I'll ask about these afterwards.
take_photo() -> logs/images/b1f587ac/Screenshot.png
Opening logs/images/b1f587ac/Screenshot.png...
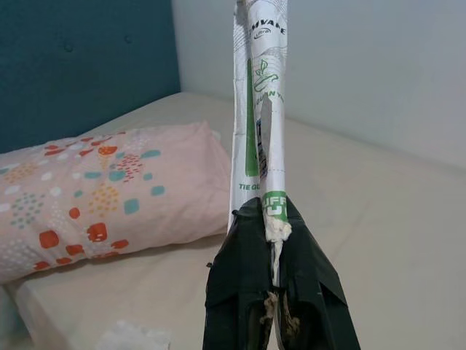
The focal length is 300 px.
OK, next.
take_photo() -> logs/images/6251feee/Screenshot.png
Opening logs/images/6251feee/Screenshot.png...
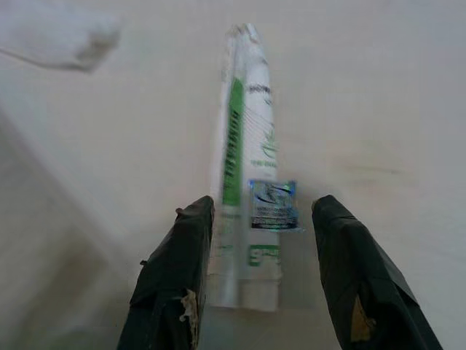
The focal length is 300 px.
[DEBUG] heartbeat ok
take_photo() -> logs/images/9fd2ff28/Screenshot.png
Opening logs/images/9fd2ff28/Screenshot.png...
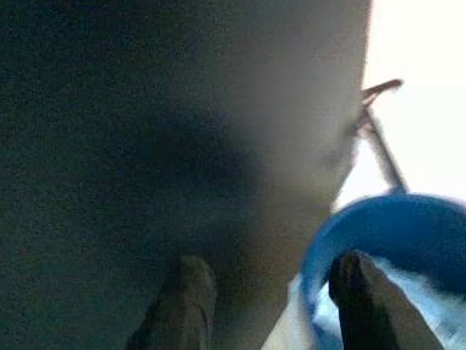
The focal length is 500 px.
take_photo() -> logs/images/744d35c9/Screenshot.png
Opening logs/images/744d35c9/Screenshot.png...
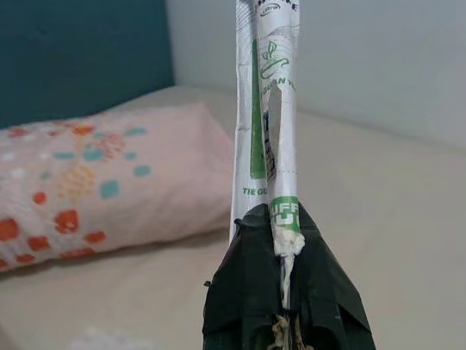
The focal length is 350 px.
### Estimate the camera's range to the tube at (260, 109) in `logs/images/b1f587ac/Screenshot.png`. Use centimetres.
I'd estimate 11.6cm.

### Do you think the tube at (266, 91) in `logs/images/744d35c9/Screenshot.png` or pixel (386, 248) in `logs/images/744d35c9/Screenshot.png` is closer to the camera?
The tube at (266, 91) in `logs/images/744d35c9/Screenshot.png` is closer to the camera.

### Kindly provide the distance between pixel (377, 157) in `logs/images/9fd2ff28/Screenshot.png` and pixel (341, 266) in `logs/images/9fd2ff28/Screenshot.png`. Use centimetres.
That's roughly 97.3cm.

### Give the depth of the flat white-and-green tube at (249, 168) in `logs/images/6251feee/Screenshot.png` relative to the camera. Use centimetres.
12.2cm, roughly.

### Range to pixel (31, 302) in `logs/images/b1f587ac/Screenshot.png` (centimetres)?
50.3cm or so.

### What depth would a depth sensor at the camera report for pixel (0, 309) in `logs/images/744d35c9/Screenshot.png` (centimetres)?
I'd estimate 46.4cm.

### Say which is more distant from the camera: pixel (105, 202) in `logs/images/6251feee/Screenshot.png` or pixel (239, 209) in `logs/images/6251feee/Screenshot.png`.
Pixel (105, 202) in `logs/images/6251feee/Screenshot.png` is deeper.

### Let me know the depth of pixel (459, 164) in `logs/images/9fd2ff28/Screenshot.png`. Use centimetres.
Its depth is about 98.6cm.

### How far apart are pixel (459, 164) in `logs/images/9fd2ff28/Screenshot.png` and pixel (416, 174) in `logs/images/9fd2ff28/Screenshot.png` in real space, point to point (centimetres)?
Looks like 9.1cm.

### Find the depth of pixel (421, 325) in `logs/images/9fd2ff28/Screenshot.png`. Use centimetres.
I'd say 8.0cm.

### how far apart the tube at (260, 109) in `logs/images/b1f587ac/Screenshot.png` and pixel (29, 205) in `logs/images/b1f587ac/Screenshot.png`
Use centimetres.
50.8cm

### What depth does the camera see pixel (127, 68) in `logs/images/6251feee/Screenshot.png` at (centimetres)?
Roughly 17.3cm.

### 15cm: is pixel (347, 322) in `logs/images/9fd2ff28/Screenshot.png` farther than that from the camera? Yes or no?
no

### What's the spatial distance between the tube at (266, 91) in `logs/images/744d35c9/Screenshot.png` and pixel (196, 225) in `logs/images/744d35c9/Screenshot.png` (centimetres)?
~39.7cm

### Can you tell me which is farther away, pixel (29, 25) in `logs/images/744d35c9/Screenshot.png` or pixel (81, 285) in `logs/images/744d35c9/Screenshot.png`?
It's pixel (29, 25) in `logs/images/744d35c9/Screenshot.png`.

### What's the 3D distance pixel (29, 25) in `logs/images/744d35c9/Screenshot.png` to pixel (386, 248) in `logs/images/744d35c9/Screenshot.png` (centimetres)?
Just about 93.2cm.

